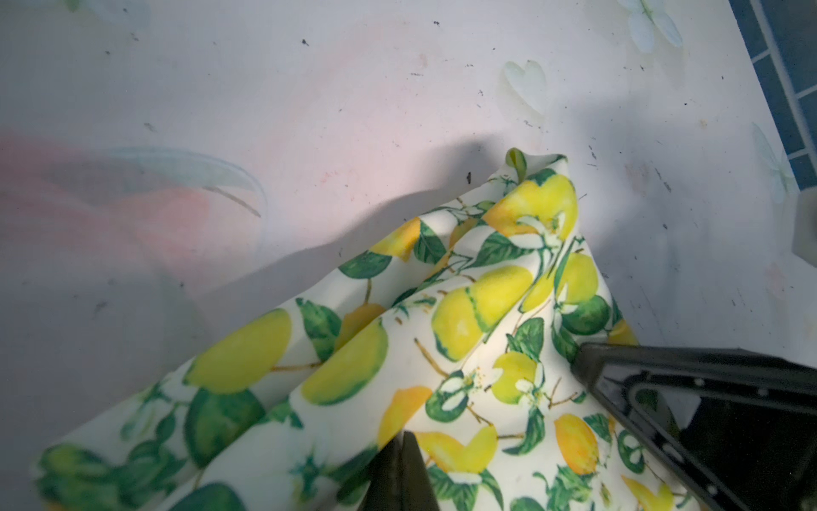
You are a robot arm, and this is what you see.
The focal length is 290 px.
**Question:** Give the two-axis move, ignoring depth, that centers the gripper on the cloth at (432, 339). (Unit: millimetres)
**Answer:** The horizontal and vertical correction to target the cloth at (432, 339) is 10 mm to the right and 38 mm up.

